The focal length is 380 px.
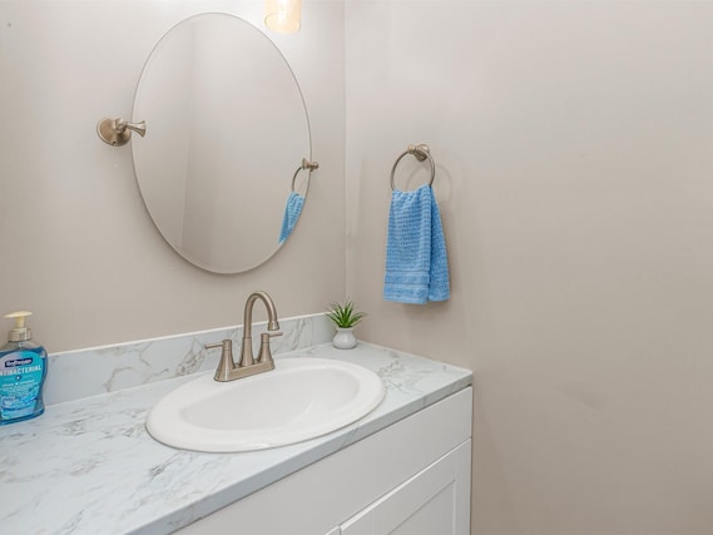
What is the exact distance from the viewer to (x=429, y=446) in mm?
953

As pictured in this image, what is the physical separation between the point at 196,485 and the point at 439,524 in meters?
0.71

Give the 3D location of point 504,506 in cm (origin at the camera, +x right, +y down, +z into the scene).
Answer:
(41, 66, 105)

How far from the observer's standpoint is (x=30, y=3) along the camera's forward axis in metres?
0.81

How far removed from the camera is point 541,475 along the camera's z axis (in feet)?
3.22

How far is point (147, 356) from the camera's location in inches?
38.4

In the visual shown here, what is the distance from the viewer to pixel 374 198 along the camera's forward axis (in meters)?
1.37

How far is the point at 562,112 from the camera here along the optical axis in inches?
36.8

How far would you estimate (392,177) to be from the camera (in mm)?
1264

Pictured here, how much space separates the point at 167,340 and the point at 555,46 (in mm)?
1248

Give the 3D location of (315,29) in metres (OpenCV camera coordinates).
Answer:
(-0.15, -0.86, 1.36)

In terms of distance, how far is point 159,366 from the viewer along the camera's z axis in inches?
39.3

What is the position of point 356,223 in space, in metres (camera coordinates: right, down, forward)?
(0.00, -0.17, 1.44)

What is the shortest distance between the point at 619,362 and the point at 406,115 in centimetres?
93

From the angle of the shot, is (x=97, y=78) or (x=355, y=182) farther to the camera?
(x=355, y=182)

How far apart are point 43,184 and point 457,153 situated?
3.48 ft

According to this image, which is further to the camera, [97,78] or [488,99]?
[488,99]

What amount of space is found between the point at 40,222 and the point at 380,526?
101cm

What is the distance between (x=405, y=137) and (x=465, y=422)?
915 millimetres

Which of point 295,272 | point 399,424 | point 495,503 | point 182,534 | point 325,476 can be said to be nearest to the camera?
point 182,534

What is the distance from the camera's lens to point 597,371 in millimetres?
894

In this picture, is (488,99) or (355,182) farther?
(355,182)

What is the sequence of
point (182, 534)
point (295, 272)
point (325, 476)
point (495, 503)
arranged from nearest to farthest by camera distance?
point (182, 534)
point (325, 476)
point (495, 503)
point (295, 272)
